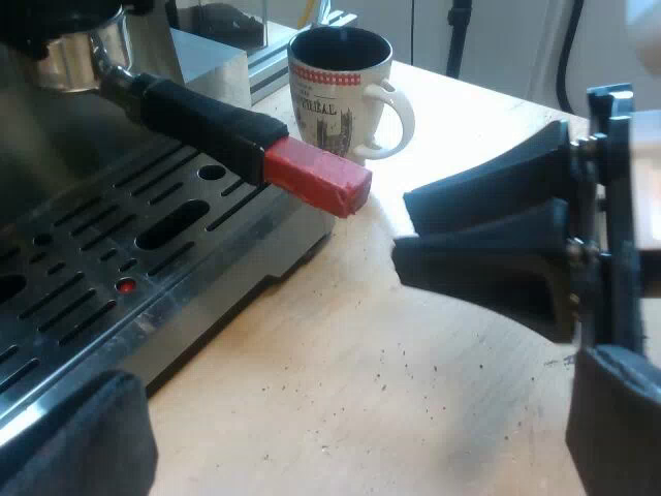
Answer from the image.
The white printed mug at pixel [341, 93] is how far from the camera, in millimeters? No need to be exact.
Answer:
475 millimetres.
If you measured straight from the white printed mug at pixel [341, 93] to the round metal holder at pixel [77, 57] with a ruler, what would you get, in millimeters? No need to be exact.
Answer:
211 millimetres.
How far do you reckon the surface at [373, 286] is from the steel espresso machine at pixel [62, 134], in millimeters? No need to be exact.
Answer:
224 millimetres.
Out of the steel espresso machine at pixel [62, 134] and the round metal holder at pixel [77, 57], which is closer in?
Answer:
The round metal holder.
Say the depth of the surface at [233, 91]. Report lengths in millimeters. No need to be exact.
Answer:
540 millimetres.
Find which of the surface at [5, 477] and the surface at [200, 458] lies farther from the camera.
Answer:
The surface at [200, 458].
